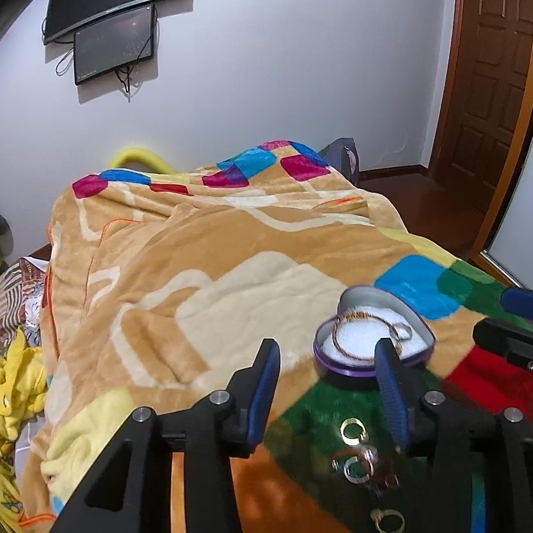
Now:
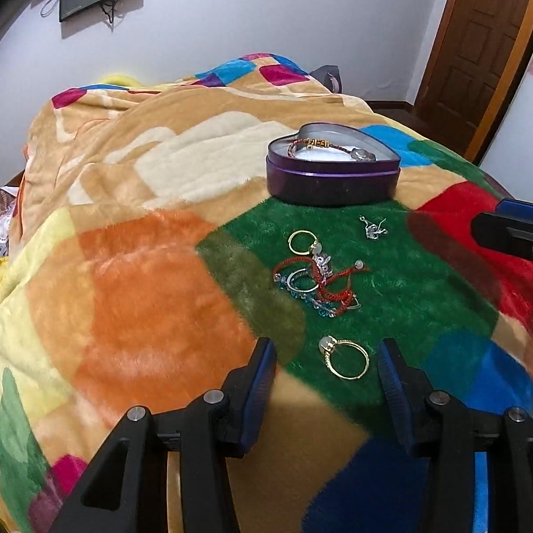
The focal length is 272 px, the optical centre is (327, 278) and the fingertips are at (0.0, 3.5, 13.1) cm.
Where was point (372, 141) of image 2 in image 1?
[407, 313]
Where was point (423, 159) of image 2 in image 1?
[453, 303]
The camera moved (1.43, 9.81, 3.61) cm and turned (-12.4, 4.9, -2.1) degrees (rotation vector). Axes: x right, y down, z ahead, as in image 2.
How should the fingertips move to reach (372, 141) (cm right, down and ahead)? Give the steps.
Match in image 1: (407, 313)
Lens distortion: too large to triangulate
Depth ~ 21.4 cm
Right of the camera ~ 3.9 cm
Down from the camera ~ -11.9 cm
Offset = (right, down, depth) - fingertips = (3.9, -11.9, 21.4) - (0.0, 3.5, 13.1) = (3.9, -15.4, 8.3) cm
Would the fingertips close on that exact spot? no
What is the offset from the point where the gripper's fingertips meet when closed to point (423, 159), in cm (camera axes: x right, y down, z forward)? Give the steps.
Match in image 1: (453, 303)
Lens distortion: too large to triangulate
Depth ~ 26.2 cm
Right of the camera ~ 10.4 cm
Down from the camera ~ -12.8 cm
Offset = (right, down, depth) - fingertips = (10.4, -12.8, 26.2) - (0.0, 3.5, 13.1) = (10.4, -16.3, 13.1) cm
Would the fingertips close on that exact spot? no
